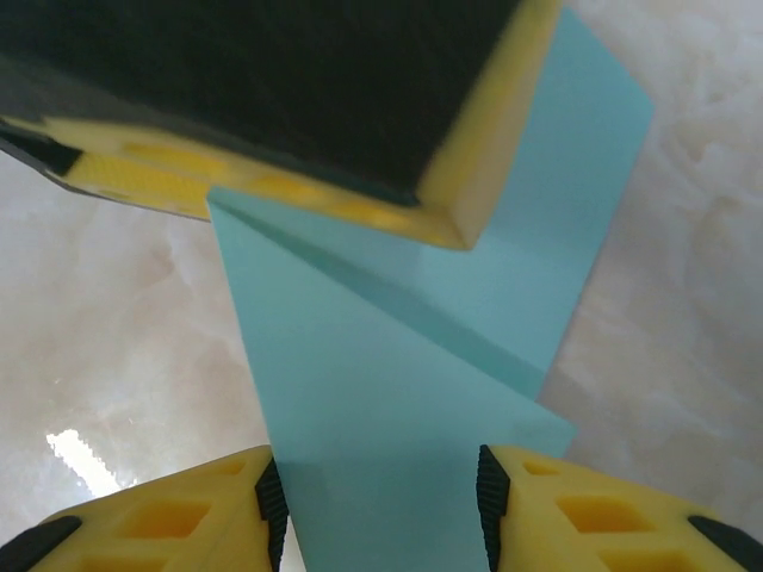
measured fingertip distance to the turquoise paper at (401, 352) (mm) ... 29
